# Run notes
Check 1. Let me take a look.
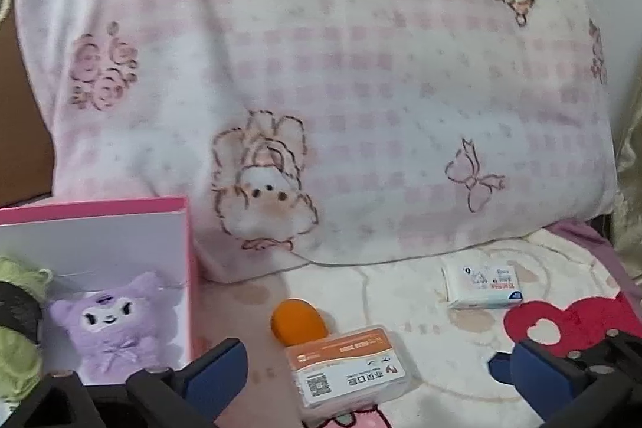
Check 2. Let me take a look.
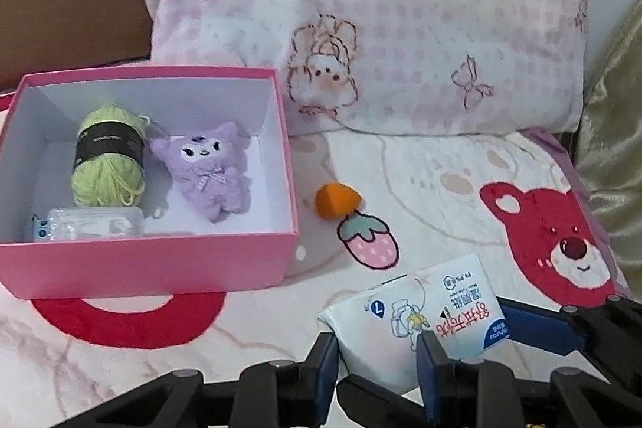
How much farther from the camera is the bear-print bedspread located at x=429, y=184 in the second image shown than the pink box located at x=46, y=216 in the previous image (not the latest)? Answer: 293mm.
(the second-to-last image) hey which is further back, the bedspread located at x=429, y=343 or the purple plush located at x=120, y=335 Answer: The bedspread.
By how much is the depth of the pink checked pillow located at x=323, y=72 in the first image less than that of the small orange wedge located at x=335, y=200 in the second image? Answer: 96mm.
